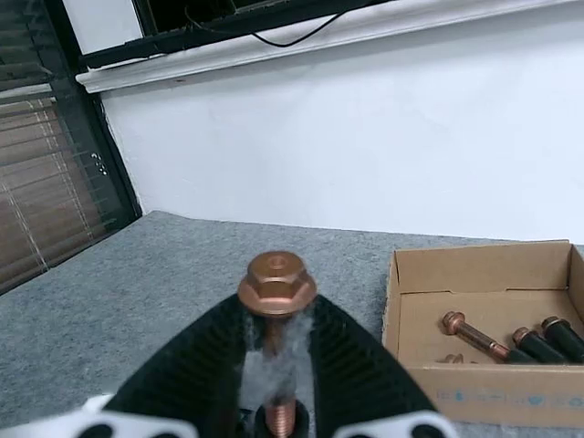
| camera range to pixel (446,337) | 34.6 cm |
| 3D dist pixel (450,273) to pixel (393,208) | 14.9 cm |
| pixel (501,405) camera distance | 25.8 cm |
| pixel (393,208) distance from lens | 52.0 cm |
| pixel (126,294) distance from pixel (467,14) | 49.1 cm |
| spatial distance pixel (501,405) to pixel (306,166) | 37.2 cm |
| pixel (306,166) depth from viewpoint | 55.6 cm |
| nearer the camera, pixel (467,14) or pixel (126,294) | Pixel (467,14) |
